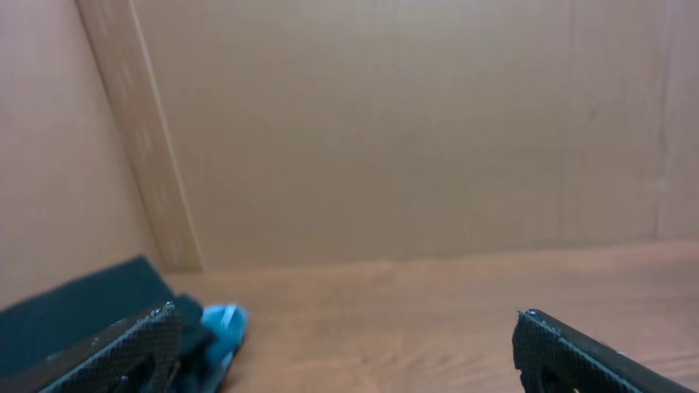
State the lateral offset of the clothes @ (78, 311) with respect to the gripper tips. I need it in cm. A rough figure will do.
Left by 26 centimetres.
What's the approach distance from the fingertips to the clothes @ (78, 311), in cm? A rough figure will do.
18 centimetres.
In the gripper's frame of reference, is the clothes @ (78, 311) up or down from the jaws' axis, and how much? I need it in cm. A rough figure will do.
Down by 17 centimetres.
